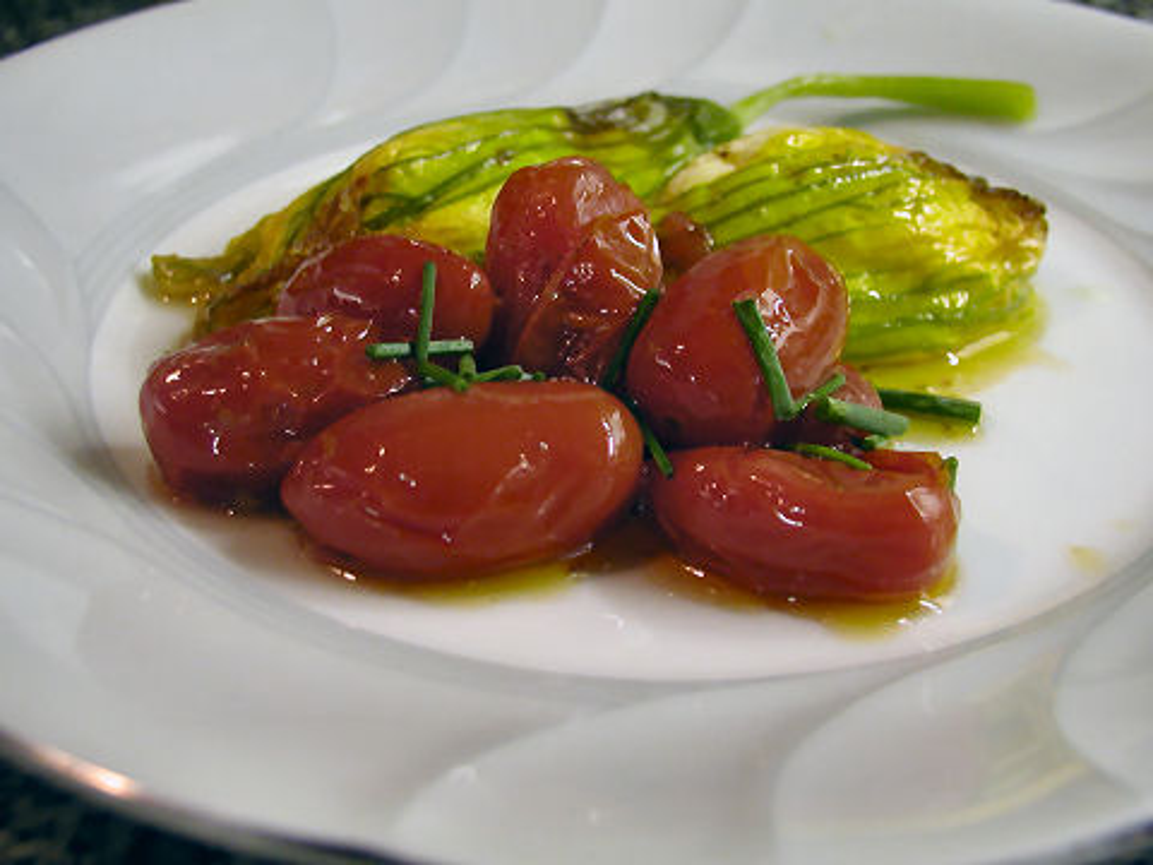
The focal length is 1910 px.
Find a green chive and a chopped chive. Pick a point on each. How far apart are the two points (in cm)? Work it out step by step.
Green chive: pixel (767, 359), depth ~ 17.4 cm
Chopped chive: pixel (426, 332), depth ~ 17.7 cm
Gap in the image plane ~ 3.1 cm
Depth gap = 17.7 - 17.4 = 0.3 cm
Distance = sqrt(gap in the image plane**2 + depth gap**2) = sqrt(3.1**2 + 0.3**2) = 3.1 cm
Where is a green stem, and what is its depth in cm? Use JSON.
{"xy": [904, 92], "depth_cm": 27.0}
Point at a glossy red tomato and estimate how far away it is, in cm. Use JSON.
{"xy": [469, 479], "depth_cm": 16.6}
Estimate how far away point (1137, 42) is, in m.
0.272
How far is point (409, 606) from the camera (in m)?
0.170
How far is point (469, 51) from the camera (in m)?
0.273
